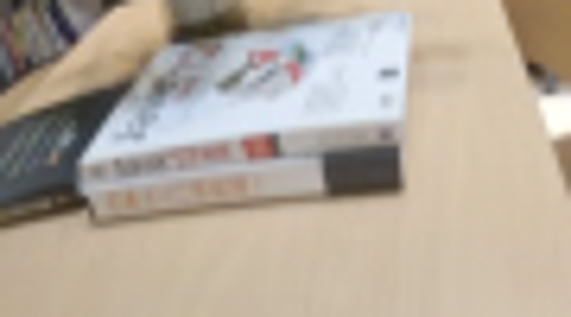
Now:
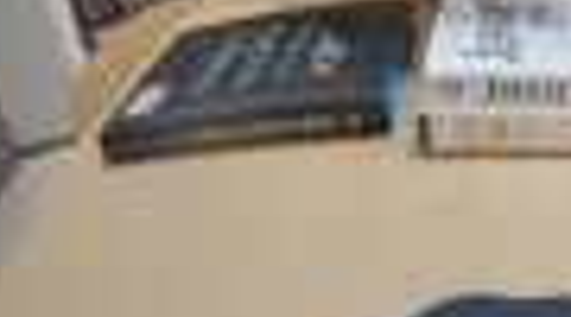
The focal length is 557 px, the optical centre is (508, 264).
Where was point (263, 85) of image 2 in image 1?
[22, 174]
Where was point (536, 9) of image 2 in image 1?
[190, 81]
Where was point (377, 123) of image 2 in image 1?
[76, 200]
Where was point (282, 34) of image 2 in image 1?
[48, 125]
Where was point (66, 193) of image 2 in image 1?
out of view
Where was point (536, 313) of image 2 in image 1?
out of view
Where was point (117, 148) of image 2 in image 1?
out of view
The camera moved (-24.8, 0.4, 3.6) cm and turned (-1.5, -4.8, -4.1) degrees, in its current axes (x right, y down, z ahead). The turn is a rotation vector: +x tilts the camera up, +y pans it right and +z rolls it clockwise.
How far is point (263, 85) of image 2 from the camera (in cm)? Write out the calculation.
Same point in image 1: (22, 174)
Lens distortion: too large to triangulate
Estimated depth: about 36.2 cm
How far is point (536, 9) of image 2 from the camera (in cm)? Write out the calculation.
Same point in image 1: (190, 81)
Lens distortion: too large to triangulate
Estimated depth: about 38.5 cm
